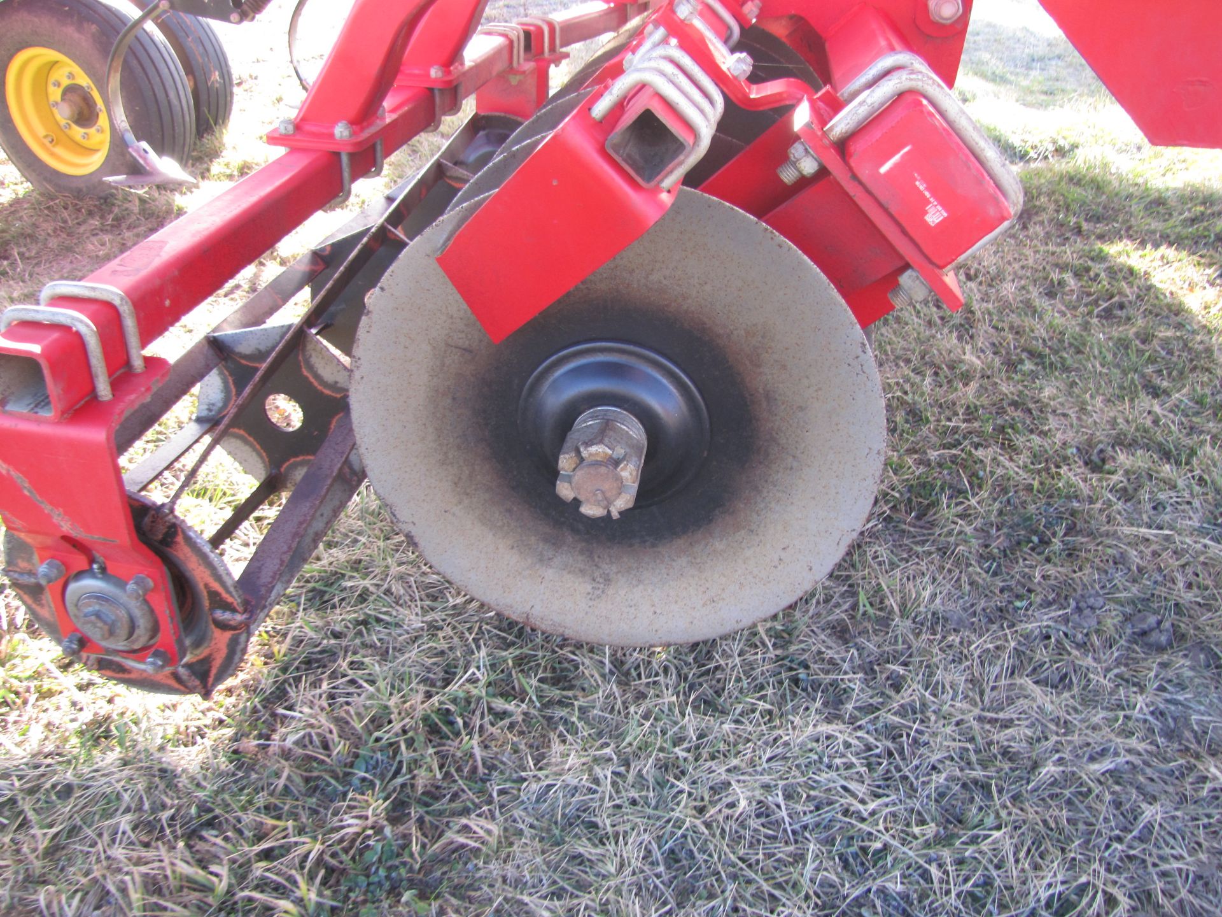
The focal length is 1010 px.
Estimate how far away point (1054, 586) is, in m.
1.47
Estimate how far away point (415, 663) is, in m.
1.31
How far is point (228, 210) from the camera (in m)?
1.14
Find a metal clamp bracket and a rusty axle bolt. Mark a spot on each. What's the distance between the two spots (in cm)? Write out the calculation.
Metal clamp bracket: pixel (948, 114), depth ≈ 90.6 cm
Rusty axle bolt: pixel (603, 462), depth ≈ 103.7 cm
Difference in the image plane ≈ 44.0 cm
Depth difference = 103.7 - 90.6 = 13.1 cm
Total distance = √(difference in the image plane² + depth difference²) = √(44.0² + 13.1²) = 45.9 cm
